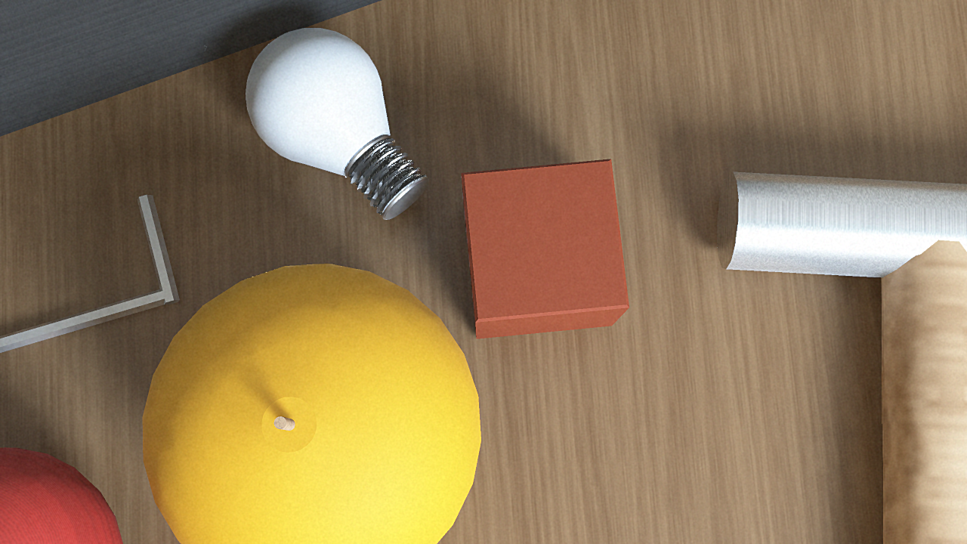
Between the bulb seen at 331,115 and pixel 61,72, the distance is 7.5 cm.
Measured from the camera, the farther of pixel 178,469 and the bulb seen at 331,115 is the bulb seen at 331,115.
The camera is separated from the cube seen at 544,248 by 27.0 cm.
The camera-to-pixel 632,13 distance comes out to 32.1 cm.
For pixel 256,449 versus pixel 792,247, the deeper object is pixel 792,247.
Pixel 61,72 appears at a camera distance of 29.1 cm.
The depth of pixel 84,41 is 28.0 cm.
